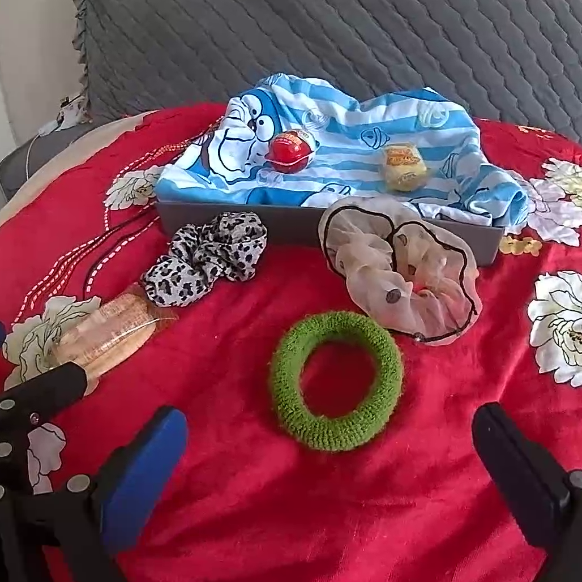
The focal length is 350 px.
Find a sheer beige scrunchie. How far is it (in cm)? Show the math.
Pixel: (402, 252)
Edge pixels: (321, 219), (477, 317)
Size in the image = sqrt((477 - 321)^2 + (317 - 219)^2) = 184 px
True size ≈ 11.2 cm
Depth = focal length * true size / size in the image = 350 * 11.2 / 184 = 21.3 cm
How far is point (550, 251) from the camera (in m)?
0.247
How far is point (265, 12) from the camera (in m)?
0.483
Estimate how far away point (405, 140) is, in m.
0.383
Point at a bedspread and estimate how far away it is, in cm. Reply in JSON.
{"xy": [270, 540], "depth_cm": 12.6}
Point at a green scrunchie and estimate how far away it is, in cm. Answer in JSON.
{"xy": [324, 433], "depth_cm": 16.1}
